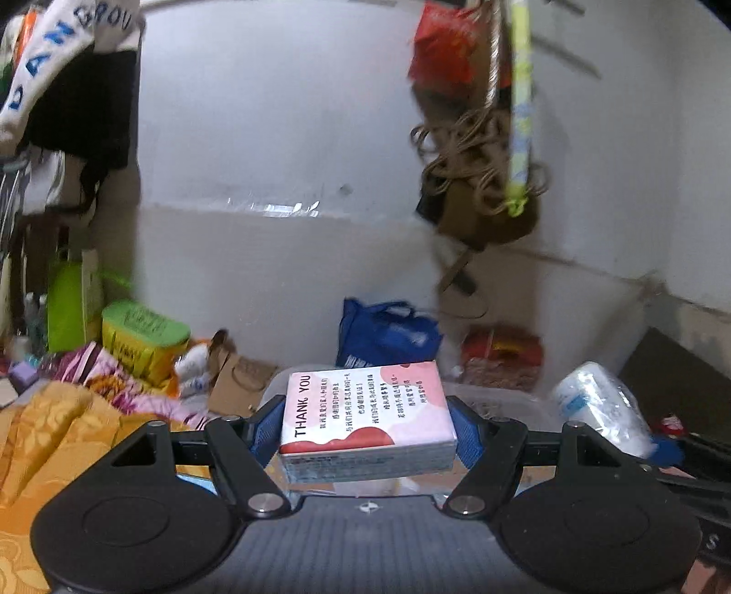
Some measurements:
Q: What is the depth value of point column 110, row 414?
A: around 599 mm
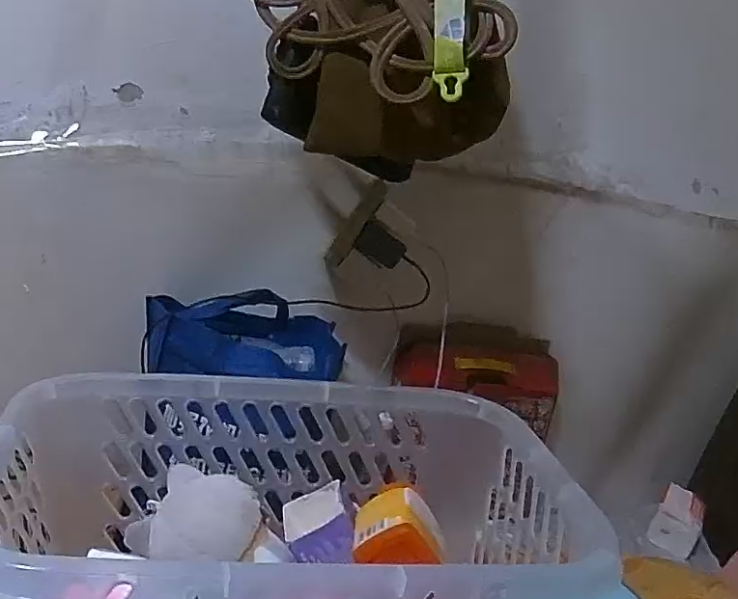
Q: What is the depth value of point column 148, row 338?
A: around 937 mm
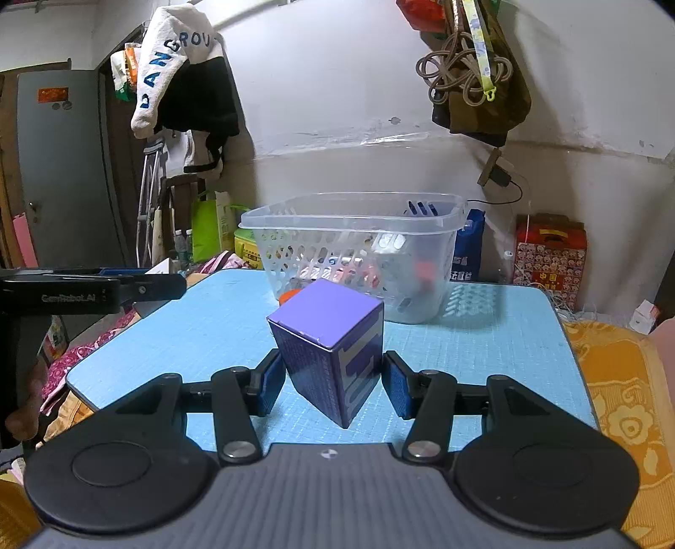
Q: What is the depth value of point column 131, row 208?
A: around 2014 mm
